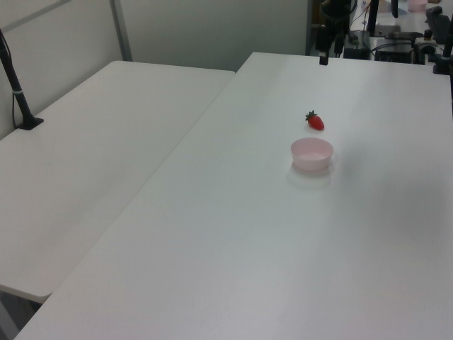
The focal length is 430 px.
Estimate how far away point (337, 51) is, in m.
1.17
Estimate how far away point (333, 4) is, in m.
1.03
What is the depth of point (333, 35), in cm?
107.4
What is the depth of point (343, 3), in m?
1.03
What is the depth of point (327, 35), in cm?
105.0
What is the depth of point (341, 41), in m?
1.15
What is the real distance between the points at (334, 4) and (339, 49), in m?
0.16
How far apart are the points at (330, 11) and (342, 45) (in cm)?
13.6
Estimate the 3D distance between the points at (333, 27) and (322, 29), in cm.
4.4
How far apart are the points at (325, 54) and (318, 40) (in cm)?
4.4
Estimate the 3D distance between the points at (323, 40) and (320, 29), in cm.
2.8
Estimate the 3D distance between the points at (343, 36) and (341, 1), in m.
0.13
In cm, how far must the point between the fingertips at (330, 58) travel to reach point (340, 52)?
4.5
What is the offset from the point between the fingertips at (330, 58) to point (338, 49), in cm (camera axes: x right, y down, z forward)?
2.6, -3.0, 2.1
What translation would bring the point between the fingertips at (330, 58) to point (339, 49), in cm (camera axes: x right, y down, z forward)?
2.8, -3.0, 2.0
